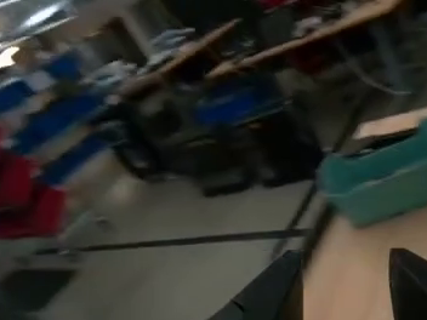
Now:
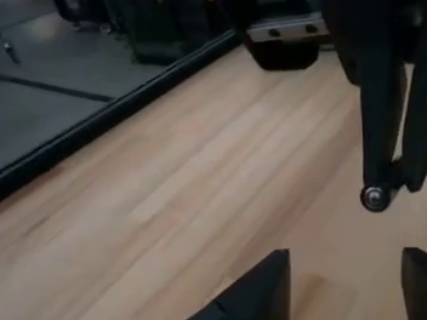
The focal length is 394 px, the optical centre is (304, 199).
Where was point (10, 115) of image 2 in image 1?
[119, 280]
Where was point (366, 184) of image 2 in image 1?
moved
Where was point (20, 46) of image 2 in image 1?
[110, 215]
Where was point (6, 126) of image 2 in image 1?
[119, 292]
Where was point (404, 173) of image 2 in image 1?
moved
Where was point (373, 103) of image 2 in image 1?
moved
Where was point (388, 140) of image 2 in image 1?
moved
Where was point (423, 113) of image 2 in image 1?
moved
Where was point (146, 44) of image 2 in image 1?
[209, 179]
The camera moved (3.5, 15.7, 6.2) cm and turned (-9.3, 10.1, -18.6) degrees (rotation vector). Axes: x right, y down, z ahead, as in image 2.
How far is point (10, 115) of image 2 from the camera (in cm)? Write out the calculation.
Same point in image 1: (119, 280)
Lens distortion: too large to triangulate
Depth by eye ≈ 244.6 cm
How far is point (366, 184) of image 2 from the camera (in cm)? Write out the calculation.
Same point in image 1: it moved, so can't triangulate
Depth by eye ≈ 14.0 cm
